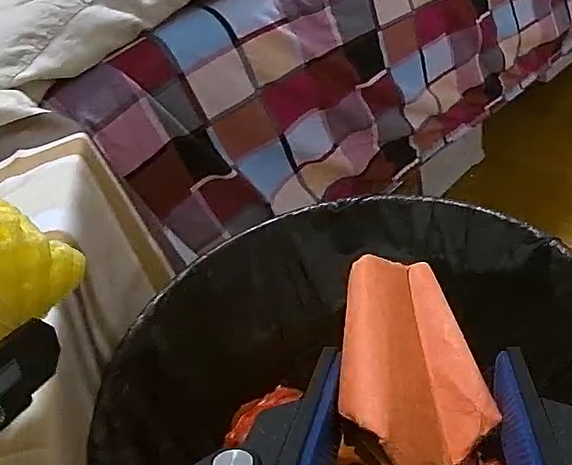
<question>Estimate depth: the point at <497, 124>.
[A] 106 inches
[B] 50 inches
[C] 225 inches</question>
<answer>B</answer>
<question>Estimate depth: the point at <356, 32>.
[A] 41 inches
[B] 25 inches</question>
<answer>B</answer>
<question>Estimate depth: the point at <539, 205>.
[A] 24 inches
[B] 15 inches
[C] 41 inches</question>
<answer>C</answer>
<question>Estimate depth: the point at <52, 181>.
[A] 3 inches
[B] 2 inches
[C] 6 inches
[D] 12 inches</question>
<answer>D</answer>
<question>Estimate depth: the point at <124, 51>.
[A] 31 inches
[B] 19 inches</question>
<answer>B</answer>
